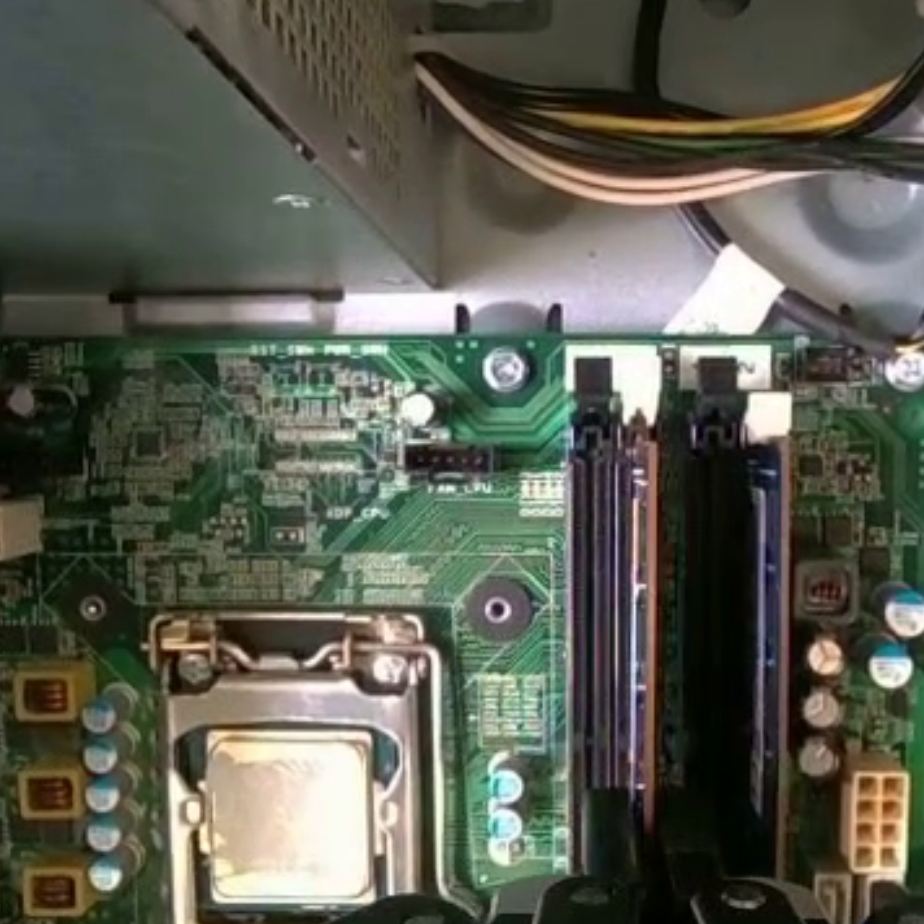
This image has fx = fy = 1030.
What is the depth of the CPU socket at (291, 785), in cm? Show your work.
Real size: about 4.9 cm
Edges: (168, 791), (437, 780)
Size in pixels = sqrt((437 - 168)^2 + (791 - 780)^2) = 269 px
Depth = focal length * real size / size in pixels = 1030 * 4.9 / 269 = 18.8 cm
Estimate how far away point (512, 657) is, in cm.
18.9
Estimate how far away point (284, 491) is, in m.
0.187
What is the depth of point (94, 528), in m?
0.188
